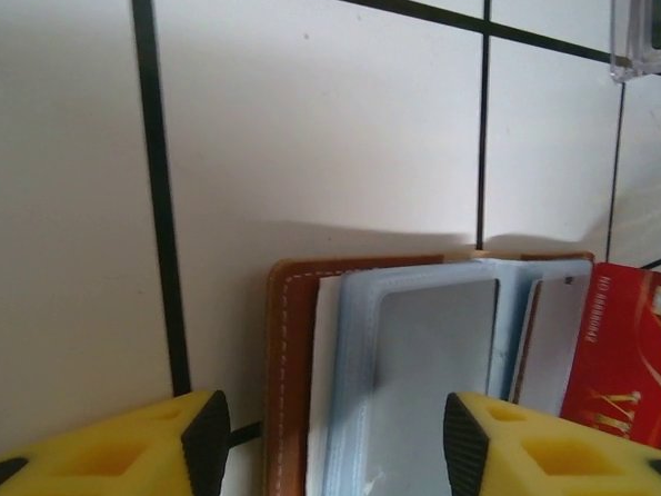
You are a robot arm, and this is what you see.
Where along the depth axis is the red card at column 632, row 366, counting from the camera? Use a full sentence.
From the viewpoint of this photo, the red card at column 632, row 366 is 0.165 m away.

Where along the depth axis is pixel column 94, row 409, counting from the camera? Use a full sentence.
From the viewpoint of this photo, pixel column 94, row 409 is 0.082 m away.

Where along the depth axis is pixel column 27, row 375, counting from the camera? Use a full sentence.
From the viewpoint of this photo, pixel column 27, row 375 is 0.075 m away.

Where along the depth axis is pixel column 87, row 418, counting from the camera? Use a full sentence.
From the viewpoint of this photo, pixel column 87, row 418 is 0.081 m away.

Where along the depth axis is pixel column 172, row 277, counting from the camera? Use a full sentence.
From the viewpoint of this photo, pixel column 172, row 277 is 0.087 m away.

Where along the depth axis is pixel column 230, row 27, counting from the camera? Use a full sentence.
From the viewpoint of this photo, pixel column 230, row 27 is 0.087 m away.

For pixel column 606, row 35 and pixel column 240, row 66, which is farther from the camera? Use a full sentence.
In this photo, of pixel column 606, row 35 and pixel column 240, row 66, the more distant one is pixel column 606, row 35.

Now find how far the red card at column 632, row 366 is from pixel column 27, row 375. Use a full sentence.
The red card at column 632, row 366 lies at a distance from pixel column 27, row 375 of about 0.192 m.

